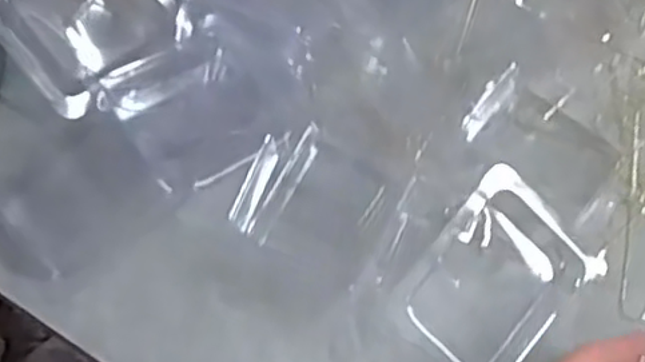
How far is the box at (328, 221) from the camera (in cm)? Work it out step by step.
Opposite edges: (374, 157), (299, 297)
True size: about 7.8 cm
Size in the image = sqrt((374 - 299)^2 + (297 - 157)^2) = 159 px
Focal length: about 820 px
Depth = focal length * true size / size in the image = 820 * 7.8 / 159 = 40.2 cm
